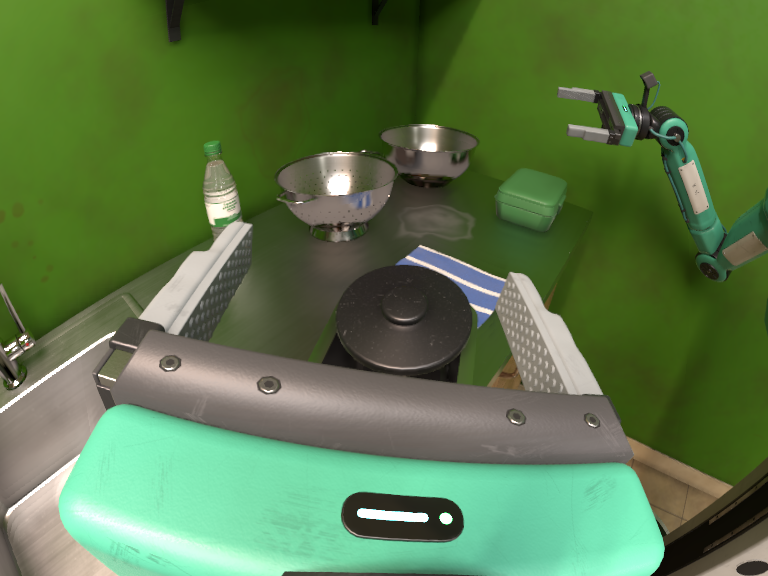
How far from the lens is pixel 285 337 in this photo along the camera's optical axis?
541 mm

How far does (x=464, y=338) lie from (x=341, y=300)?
139mm

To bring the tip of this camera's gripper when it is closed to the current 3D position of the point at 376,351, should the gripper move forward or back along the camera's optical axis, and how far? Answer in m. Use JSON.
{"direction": "forward", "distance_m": 0.213}

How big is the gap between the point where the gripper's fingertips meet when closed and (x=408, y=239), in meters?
0.606

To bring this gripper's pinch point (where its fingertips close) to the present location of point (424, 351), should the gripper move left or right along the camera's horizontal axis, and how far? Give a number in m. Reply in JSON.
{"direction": "right", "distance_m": 0.041}

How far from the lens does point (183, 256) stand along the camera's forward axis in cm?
70.9

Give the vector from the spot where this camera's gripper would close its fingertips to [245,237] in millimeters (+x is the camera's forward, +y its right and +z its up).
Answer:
(-19, -53, 11)

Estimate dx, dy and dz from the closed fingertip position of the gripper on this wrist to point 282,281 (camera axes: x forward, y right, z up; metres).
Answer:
(0.482, -0.171, 0.002)

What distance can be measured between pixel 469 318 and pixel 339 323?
0.448 ft

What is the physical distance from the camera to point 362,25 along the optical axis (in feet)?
2.773

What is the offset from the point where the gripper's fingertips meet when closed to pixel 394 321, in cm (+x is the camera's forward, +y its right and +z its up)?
(22.6, 1.2, -4.2)

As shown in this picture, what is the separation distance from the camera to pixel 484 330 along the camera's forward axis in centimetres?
55.8

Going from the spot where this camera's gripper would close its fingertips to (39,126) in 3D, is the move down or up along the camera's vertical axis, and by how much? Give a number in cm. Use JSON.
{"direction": "up", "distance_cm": 24.0}

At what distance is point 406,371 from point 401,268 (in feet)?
0.453

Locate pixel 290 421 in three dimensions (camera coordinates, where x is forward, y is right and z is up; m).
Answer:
(0.064, -0.016, -0.023)

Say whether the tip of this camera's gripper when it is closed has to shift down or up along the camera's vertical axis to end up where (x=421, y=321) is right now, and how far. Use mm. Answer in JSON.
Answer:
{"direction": "down", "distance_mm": 43}

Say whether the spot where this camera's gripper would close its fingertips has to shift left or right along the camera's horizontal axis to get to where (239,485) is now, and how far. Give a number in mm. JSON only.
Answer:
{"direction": "left", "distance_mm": 20}

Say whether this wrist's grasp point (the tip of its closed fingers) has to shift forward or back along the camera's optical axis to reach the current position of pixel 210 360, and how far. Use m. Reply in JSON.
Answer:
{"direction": "back", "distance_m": 0.093}

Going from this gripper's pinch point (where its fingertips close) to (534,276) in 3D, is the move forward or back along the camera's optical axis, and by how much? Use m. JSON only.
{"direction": "forward", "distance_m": 0.506}

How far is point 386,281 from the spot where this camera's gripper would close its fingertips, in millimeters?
278
